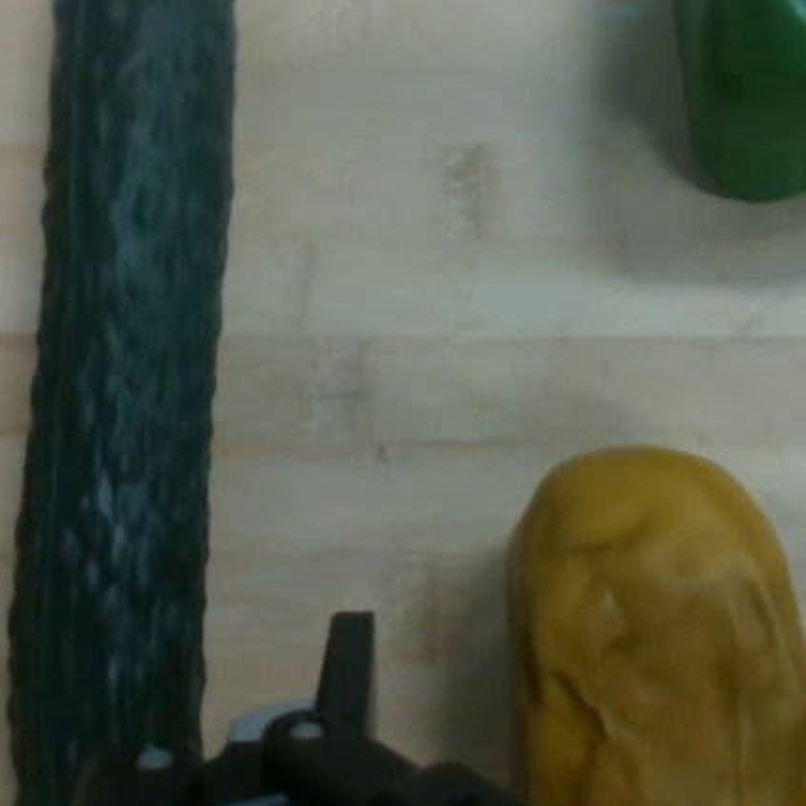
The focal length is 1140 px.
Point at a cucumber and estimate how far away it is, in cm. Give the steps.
Location: (107, 668)
Edge pixels: (32, 427), (210, 437)
Apparent size = √((210 - 32)² + (437 - 427)²) = 178 px
True size ≈ 3.3 cm
Distance from the camera = focal length × true size / apparent size = 1140 × 3.3 / 178 = 21.1 cm
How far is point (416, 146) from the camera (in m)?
0.261
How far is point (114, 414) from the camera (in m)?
0.214
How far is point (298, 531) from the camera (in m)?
0.243
